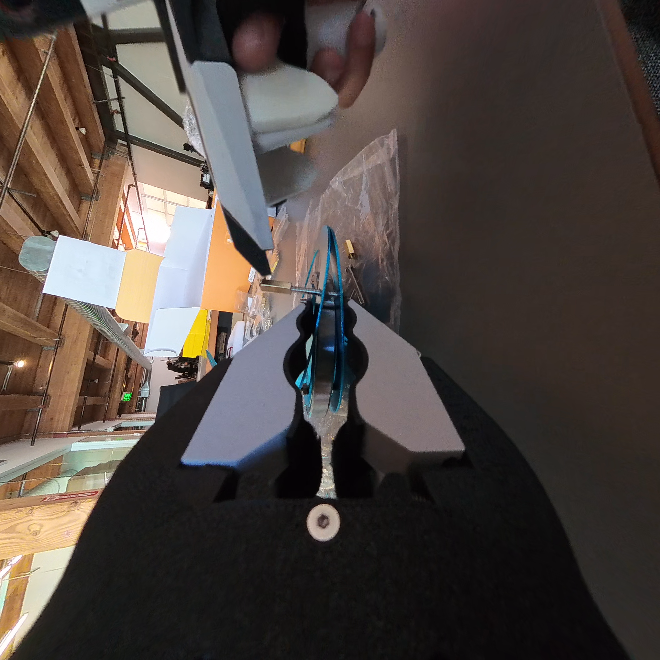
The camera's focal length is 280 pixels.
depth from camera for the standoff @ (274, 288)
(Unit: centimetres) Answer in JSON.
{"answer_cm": 16.1}
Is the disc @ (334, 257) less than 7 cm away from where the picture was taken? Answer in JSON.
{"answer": false}
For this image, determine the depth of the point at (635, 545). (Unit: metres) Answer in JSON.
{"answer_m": 0.070}
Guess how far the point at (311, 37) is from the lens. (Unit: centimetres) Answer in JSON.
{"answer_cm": 13.3}
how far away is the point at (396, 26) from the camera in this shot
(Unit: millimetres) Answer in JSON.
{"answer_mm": 196}
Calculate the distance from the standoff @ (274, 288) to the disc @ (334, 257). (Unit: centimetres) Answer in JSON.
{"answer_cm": 3.9}
